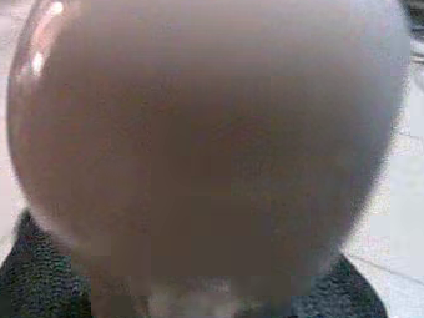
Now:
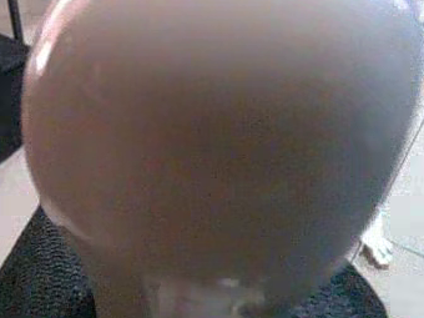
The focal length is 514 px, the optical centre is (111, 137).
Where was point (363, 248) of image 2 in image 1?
hidden
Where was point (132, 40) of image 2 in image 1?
moved
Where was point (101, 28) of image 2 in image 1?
moved
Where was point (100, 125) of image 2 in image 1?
moved
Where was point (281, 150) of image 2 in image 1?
on the gripper
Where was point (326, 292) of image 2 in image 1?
on the gripper
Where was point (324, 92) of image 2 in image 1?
on the gripper
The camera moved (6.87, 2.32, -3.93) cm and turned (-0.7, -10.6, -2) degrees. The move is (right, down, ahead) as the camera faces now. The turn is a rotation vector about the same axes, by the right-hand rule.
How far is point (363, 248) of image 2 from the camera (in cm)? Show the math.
In image 1: hidden, so can't triangulate
Depth ≈ 100.6 cm
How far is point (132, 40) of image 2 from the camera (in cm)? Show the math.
In image 1: it moved, so can't triangulate
Depth ≈ 4.9 cm
